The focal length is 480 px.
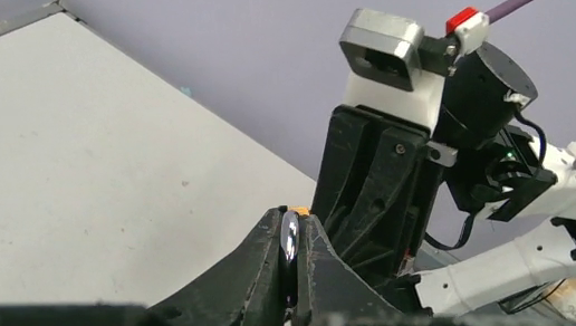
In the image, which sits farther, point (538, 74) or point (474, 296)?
point (538, 74)

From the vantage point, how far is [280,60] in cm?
85.2

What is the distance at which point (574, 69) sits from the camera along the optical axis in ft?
2.368

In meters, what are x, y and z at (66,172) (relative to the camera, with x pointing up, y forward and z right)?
(-0.013, 0.683, -0.307)

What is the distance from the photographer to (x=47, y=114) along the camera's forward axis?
28.94 inches

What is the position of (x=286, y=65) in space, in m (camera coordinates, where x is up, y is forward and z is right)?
(0.172, 0.854, -0.002)

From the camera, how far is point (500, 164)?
357mm

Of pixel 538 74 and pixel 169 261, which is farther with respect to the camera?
pixel 538 74

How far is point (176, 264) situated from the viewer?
665 mm

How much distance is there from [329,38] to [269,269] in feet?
2.436

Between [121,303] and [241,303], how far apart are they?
1.878 feet

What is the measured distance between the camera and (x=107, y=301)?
0.589 m

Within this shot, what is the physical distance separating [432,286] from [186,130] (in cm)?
48.3

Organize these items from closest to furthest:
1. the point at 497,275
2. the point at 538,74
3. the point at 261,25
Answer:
the point at 497,275
the point at 538,74
the point at 261,25

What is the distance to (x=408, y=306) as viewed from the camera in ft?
1.942

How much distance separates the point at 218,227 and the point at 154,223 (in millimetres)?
95

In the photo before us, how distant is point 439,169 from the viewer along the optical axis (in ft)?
0.923

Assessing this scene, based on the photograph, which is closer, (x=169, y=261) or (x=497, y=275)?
(x=497, y=275)

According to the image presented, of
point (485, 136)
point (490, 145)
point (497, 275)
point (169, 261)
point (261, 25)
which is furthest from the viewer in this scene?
point (261, 25)

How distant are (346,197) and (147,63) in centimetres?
76.9

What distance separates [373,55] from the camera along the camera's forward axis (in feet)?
0.842

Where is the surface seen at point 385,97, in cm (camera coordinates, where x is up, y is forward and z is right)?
(3.8, 27.8, 5.7)

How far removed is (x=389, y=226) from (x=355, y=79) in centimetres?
8.9
